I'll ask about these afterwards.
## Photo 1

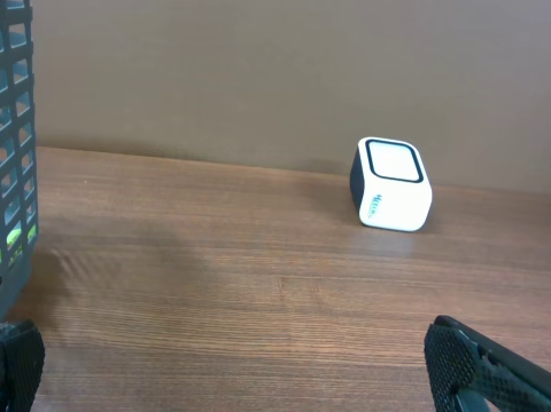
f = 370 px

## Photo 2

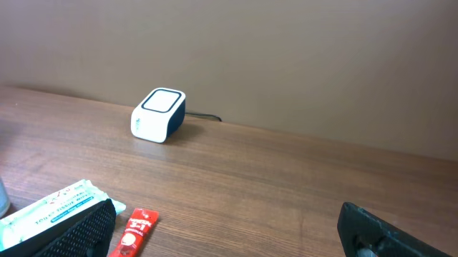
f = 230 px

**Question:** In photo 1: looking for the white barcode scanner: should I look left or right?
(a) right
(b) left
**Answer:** (a)

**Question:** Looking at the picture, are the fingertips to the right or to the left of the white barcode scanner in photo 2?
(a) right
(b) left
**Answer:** (a)

